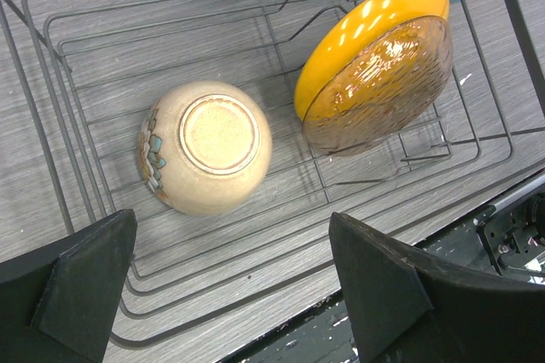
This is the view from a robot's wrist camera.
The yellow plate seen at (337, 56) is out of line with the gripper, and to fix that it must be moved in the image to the left.
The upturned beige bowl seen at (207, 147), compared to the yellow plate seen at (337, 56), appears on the left side in the image.
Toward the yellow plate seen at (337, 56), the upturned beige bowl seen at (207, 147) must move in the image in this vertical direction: up.
